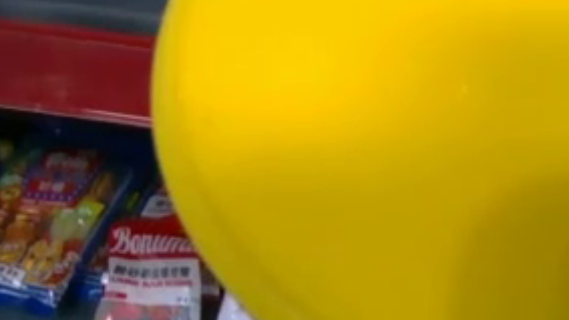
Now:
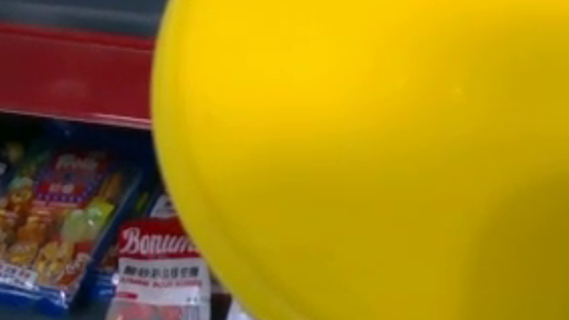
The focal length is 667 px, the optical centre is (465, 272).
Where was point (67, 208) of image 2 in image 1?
[56, 206]
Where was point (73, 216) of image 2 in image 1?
[63, 215]
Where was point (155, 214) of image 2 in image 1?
[147, 213]
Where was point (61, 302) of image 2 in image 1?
[49, 301]
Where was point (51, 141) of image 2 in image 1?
[41, 139]
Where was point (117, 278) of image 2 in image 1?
[107, 278]
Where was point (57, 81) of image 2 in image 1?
[48, 77]
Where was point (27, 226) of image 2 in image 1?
[15, 224]
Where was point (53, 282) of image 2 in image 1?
[41, 281]
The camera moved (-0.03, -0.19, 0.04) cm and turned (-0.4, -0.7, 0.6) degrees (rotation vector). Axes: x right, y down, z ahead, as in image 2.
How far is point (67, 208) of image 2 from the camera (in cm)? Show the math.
In image 1: (56, 206)
Lens distortion: small
Without the rotation = (56, 206) rotated by (0.4, 0.7, -0.6) degrees = (66, 206)
Parallax in y = 206 - 208 = -2 px, too small to triangulate
Depth by eye ≈ 73.7 cm
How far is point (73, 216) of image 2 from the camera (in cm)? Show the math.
In image 1: (63, 215)
Lens distortion: small
Without the rotation = (63, 215) rotated by (0.4, 0.7, -0.6) degrees = (73, 215)
Parallax in y = 215 - 216 = -1 px, too small to triangulate
Depth by eye ≈ 73.3 cm
